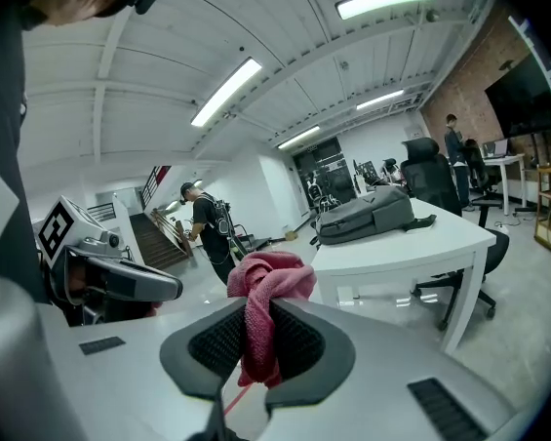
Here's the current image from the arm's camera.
Of point x=145, y=276 and point x=221, y=232, which has the smaller depth?
=> point x=145, y=276
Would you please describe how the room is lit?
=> The room is brightly lit by long white lights on the ceiling.
Depth estimate for point x=188, y=107, please.
=> 1.74m
Between point x=233, y=128 and point x=225, y=263, which is further from where the shot was taken?
=> point x=233, y=128
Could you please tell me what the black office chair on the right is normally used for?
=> Sitting at a desk
Given point x=368, y=107 and the backpack at x=368, y=215, return the one closer to the camera.
=> the backpack at x=368, y=215
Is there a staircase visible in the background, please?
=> Yes, there is a staircase in the background on the left.
